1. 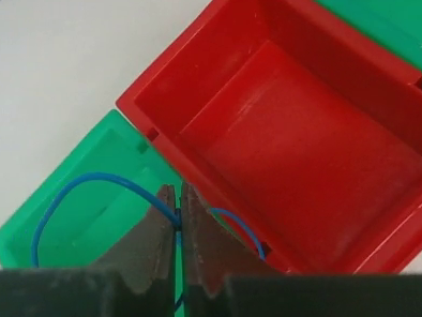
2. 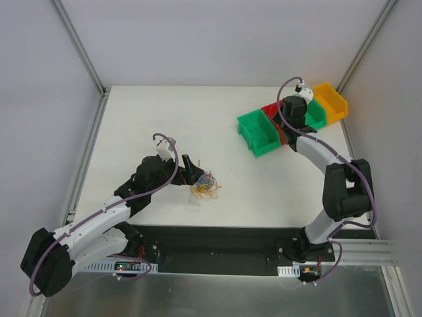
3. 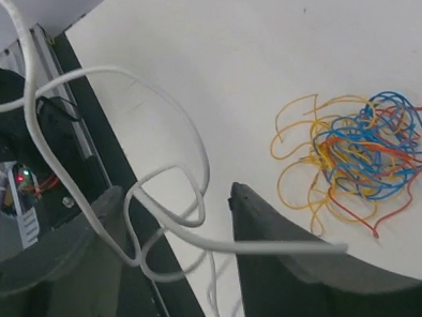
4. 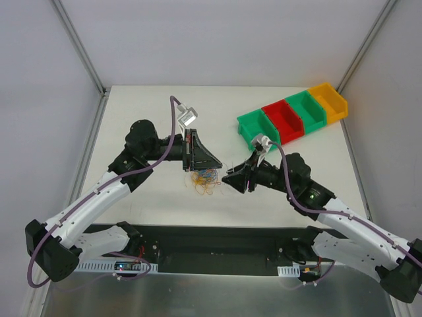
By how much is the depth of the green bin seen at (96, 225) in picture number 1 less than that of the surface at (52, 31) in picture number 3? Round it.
42 cm
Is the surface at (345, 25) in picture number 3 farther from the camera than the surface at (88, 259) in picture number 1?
yes
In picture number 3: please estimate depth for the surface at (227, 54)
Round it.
50 cm
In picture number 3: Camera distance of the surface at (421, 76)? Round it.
39 cm
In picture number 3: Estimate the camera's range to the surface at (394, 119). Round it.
39 cm
